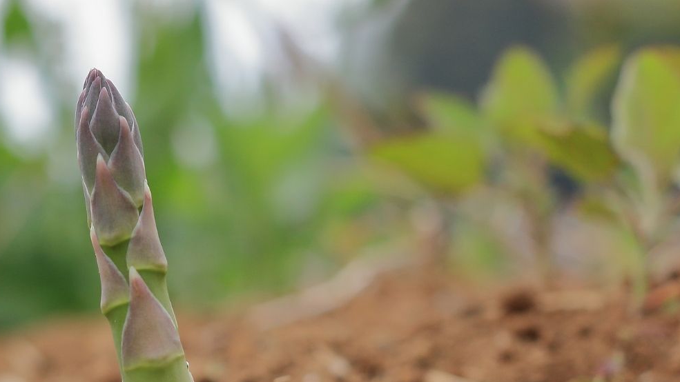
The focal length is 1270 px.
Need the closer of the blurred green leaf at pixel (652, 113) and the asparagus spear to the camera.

The asparagus spear

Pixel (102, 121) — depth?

38.3 cm

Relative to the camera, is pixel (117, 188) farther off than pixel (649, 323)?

No

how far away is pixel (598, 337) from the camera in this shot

56.9 cm

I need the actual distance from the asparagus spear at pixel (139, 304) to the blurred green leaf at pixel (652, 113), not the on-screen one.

25.2 cm

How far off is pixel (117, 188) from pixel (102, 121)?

2.2 cm

